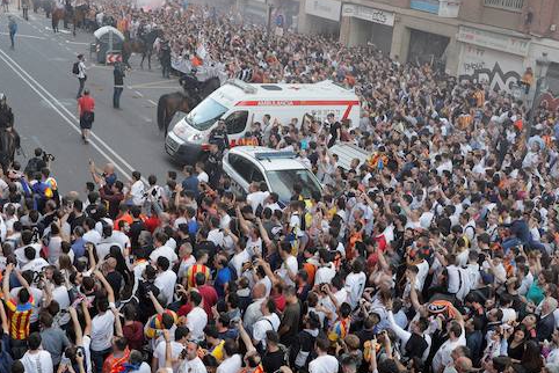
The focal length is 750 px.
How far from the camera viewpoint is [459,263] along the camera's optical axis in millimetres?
10282

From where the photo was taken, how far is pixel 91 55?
32.3 metres

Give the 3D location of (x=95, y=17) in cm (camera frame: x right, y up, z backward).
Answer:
(-920, 840, -3767)

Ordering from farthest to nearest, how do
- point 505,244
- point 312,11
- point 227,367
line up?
point 312,11, point 505,244, point 227,367

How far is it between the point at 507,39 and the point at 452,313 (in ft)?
68.6

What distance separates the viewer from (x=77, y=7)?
3779cm

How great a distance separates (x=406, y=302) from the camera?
956cm

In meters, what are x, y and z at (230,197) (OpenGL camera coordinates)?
(-0.79, -0.18, -11.97)

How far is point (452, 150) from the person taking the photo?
16.9 m

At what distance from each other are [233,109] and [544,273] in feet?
32.3

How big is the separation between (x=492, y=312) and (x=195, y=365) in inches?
147

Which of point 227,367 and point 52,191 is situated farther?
point 52,191

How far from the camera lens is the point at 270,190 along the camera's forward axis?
13.9 m

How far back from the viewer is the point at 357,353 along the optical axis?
23.4 ft

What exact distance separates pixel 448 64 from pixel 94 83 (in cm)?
1395

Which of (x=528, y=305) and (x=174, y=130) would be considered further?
(x=174, y=130)

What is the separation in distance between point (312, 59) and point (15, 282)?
2113 cm

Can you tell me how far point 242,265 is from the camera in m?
9.57

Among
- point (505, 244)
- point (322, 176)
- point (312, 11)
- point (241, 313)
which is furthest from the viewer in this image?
point (312, 11)

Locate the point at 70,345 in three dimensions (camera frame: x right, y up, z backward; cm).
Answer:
(-210, -160, -732)

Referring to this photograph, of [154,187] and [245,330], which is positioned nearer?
[245,330]

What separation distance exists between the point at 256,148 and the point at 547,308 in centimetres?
761

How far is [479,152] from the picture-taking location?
1711cm
